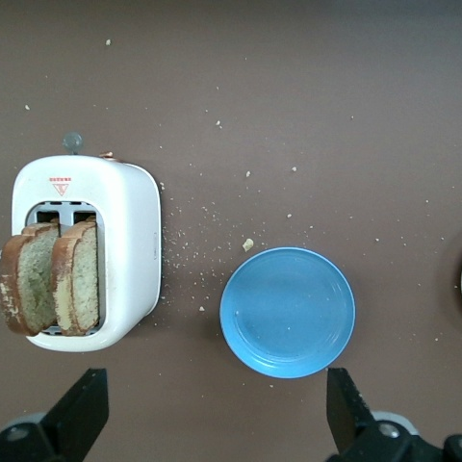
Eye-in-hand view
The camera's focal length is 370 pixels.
Suppose the image were accidentally flipped left-to-right. On which side of centre would the white toaster then be, left or right?
Answer: right
If this image were split down the middle into two tiles, which tile would lack the white toaster, left or right?
Answer: right
